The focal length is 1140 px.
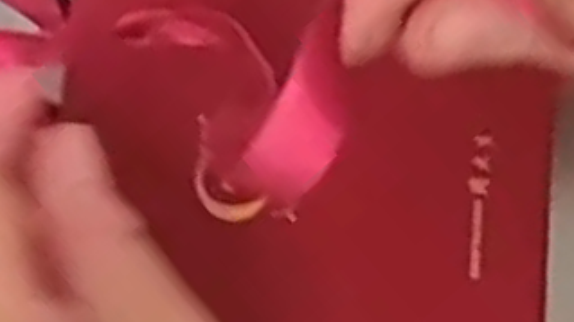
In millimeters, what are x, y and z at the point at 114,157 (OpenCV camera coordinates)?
(-46, -1, 307)

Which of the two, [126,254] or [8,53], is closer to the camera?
[126,254]

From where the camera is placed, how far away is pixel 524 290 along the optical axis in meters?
0.324

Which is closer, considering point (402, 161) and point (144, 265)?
point (144, 265)

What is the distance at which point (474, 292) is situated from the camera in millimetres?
321

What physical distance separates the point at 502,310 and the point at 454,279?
1.6 cm

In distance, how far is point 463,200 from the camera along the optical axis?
32.6 centimetres

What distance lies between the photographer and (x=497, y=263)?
12.77 inches

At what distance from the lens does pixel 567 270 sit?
1.190 feet

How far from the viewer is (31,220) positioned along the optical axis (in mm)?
222

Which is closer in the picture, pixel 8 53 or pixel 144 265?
pixel 144 265

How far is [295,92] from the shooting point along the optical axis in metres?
0.267

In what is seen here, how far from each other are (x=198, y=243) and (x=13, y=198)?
0.092 metres

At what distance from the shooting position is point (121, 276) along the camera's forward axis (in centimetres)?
23.0

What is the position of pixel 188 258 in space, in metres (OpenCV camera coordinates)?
(-0.026, 0.026, 0.307)

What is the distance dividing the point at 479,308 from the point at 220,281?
0.241 ft

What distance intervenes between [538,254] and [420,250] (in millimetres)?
35

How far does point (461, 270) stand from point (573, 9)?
0.354 ft

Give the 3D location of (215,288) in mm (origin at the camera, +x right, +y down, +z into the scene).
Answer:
(-19, 34, 307)

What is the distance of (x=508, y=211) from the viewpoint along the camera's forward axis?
328 mm

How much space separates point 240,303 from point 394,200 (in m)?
0.053
